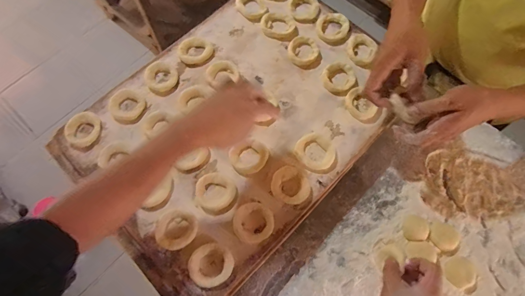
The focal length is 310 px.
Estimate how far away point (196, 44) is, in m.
0.615
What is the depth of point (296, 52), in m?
0.608
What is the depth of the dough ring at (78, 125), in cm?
56.2
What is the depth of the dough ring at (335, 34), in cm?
63.2
